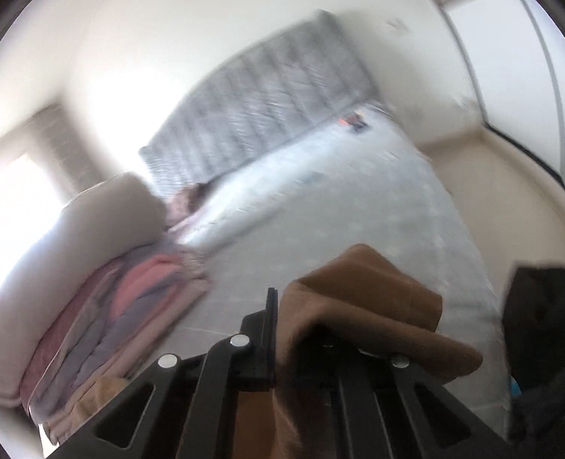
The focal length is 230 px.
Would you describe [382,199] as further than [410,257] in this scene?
Yes

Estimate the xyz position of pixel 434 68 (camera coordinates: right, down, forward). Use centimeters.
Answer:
(82.5, -89.5, 82.1)

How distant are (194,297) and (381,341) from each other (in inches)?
18.70

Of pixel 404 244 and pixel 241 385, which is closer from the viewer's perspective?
pixel 241 385

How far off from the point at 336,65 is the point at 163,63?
1191 mm

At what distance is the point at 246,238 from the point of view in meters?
0.579

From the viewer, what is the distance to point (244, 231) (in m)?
0.619

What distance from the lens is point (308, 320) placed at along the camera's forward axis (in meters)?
0.080

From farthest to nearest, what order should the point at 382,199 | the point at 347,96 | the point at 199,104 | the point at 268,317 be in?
the point at 199,104
the point at 347,96
the point at 382,199
the point at 268,317

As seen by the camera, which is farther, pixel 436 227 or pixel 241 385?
pixel 436 227

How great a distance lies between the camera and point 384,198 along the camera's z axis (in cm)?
38.0

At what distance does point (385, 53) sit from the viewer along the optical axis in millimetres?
869

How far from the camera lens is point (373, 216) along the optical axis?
1.182ft

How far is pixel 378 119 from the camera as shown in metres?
0.742

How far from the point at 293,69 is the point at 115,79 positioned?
5.179 ft

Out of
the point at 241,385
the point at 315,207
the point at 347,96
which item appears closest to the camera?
the point at 241,385

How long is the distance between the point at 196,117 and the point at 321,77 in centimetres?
81.3

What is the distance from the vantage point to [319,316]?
0.079 meters

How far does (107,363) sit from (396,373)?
1.929 ft

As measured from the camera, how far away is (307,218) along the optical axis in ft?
1.586

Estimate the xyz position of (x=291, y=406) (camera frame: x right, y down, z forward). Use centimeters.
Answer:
(0.3, 6.5, 6.6)

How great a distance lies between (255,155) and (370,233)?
43.52 inches

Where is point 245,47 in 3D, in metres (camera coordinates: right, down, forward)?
(-0.212, -1.052, 1.013)
